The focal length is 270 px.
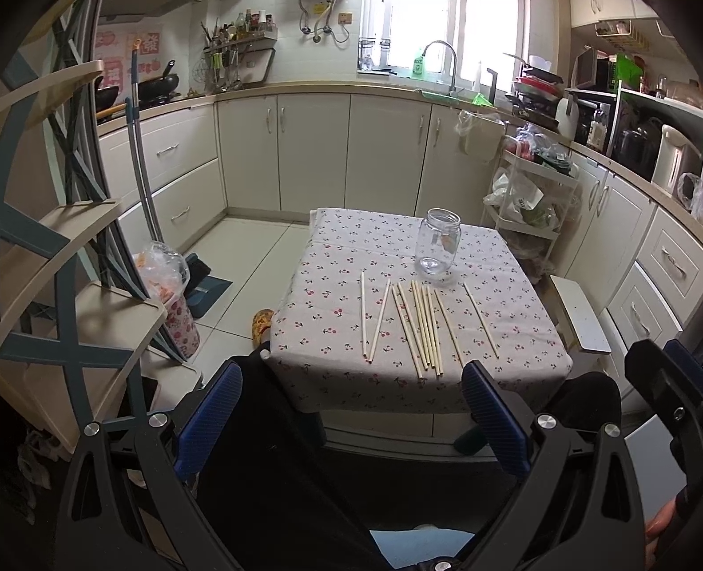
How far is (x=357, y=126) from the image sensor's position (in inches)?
44.82

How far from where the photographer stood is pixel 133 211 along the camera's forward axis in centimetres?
82.6

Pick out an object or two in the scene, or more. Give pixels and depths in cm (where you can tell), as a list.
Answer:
- cherry-print cloth (335, 246): 59.4 cm
- empty clear glass jar (438, 242)
- plastic bag (170, 299): 66.4 cm

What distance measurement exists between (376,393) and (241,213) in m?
1.514

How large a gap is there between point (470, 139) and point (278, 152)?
37.15 inches

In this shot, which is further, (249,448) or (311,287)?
(311,287)

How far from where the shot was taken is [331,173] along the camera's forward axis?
132.0cm

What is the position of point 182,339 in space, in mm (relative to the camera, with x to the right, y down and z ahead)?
(-553, 176, 762)

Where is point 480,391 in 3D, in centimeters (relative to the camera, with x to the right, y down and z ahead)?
(5.1, 4.2, 9.5)

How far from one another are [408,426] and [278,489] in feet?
1.794

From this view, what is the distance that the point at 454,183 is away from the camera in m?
1.207

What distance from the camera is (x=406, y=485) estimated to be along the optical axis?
0.556m

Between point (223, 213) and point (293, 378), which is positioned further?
point (223, 213)

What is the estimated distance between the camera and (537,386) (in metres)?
0.350

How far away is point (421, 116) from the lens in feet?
3.440

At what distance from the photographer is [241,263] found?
1.238m

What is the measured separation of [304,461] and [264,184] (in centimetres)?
144.5

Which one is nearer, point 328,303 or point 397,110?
point 328,303
